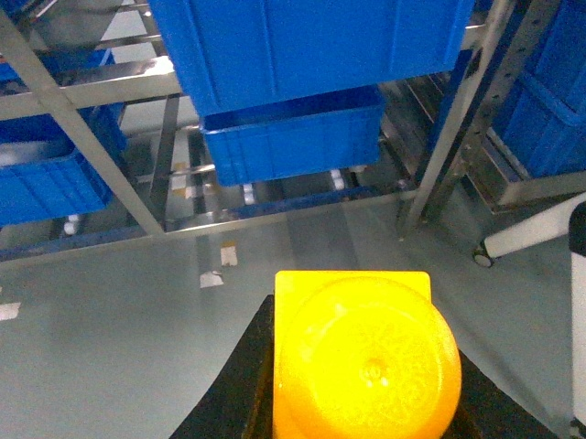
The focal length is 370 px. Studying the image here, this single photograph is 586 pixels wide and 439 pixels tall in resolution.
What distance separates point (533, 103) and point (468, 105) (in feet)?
0.555

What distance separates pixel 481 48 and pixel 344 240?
0.677 meters

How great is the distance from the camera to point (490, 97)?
0.739 metres

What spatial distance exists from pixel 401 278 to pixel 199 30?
0.355 m

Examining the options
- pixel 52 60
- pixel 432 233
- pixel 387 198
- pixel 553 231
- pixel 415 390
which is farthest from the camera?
pixel 432 233

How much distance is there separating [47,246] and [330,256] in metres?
0.742

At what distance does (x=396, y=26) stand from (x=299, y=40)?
0.334 ft

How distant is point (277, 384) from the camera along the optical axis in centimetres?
6.9

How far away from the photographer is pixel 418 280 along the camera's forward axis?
8.0cm

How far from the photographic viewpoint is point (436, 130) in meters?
0.775

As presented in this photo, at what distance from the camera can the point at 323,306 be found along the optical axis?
0.224ft

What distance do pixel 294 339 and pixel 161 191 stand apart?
0.968 meters

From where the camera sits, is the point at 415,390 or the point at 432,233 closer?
the point at 415,390

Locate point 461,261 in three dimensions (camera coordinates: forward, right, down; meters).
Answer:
(1.096, 0.480, 0.098)

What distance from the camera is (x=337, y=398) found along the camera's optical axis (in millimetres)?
60

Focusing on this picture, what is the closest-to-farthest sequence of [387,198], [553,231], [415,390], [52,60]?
[415,390]
[52,60]
[553,231]
[387,198]

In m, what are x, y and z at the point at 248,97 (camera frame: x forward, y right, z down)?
(0.414, -0.058, -0.147)

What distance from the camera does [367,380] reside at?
0.204ft

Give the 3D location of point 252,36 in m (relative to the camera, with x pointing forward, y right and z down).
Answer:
(0.362, -0.047, -0.189)

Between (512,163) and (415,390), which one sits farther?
(512,163)

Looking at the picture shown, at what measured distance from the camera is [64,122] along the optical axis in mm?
563

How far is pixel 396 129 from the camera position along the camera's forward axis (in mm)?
1060

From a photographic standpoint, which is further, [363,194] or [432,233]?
[432,233]
